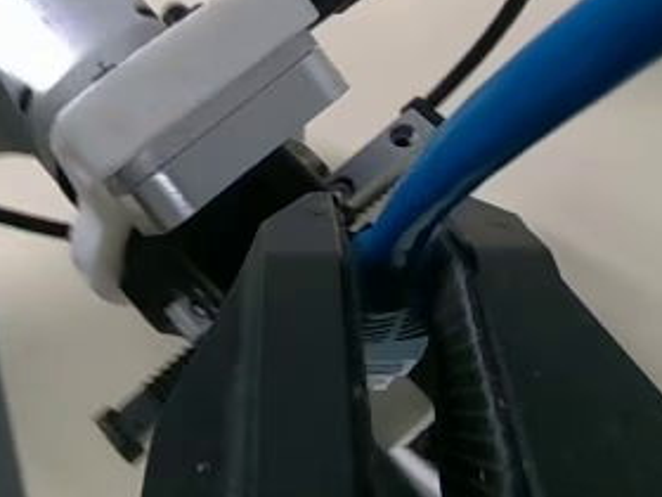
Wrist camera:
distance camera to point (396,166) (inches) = 8.0
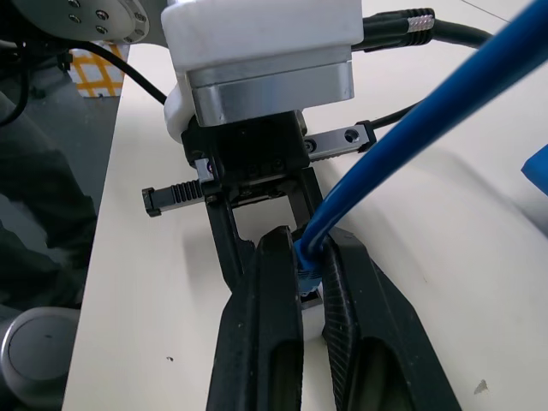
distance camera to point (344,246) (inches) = 3.1
